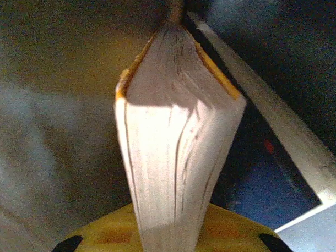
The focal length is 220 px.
Looking at this photo, what's the depth of pixel (219, 227)? A rough figure will do.
approx. 7 centimetres
What's the distance to pixel (105, 243) from the camera position? A rough figure will do.
approx. 6 centimetres
At what distance from the camera does pixel (73, 241) appear? A rough figure will do.
approx. 6 centimetres
Quick one: depth of pixel (221, 224)? A rough figure will do.
approx. 7 centimetres
